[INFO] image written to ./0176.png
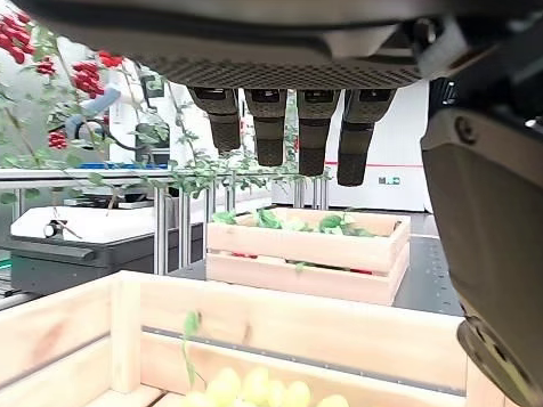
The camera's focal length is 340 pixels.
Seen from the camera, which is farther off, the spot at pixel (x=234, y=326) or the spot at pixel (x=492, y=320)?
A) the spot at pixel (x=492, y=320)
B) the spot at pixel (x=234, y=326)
B
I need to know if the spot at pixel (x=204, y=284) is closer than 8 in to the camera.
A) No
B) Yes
A
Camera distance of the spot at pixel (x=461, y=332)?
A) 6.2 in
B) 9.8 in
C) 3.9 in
C
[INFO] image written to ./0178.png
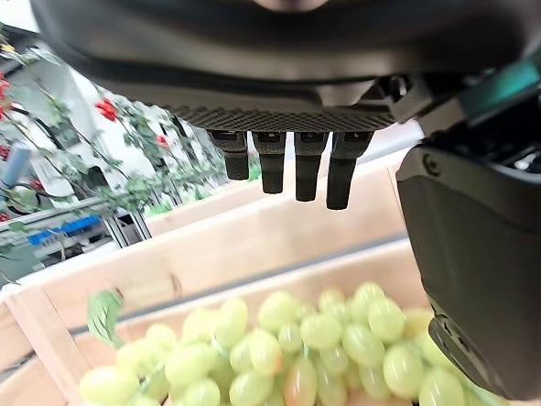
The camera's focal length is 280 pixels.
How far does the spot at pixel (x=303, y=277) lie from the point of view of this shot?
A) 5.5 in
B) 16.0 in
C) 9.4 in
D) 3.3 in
C
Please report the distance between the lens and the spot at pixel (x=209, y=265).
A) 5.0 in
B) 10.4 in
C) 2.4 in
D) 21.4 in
B
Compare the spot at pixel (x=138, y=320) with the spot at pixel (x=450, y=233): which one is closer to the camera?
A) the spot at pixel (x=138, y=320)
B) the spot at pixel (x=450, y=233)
B
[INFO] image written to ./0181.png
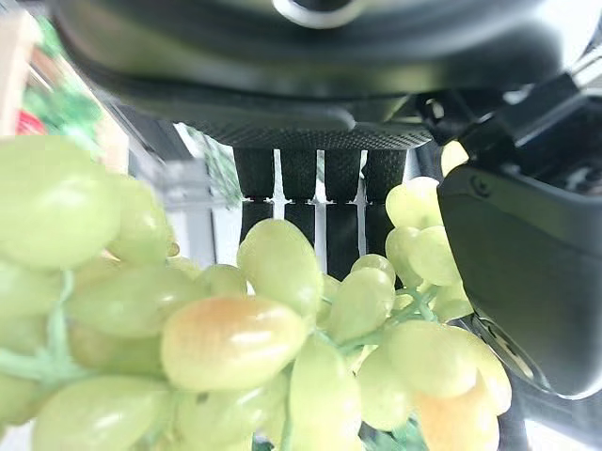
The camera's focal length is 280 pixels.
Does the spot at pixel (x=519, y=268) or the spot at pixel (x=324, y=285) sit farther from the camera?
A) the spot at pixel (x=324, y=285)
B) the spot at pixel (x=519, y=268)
A
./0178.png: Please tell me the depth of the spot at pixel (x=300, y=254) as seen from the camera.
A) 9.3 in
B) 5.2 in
A
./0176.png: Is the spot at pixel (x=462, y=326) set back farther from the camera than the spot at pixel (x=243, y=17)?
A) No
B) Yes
B
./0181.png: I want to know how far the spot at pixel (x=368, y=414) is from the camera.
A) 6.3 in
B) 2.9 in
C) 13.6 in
B
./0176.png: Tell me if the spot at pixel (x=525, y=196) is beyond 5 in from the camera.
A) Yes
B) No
B
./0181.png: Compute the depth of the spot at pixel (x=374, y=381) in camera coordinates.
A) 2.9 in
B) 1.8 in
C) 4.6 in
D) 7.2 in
A
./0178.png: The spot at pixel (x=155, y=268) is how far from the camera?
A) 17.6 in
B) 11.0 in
B
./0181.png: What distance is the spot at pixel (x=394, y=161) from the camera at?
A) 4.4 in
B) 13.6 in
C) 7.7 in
A
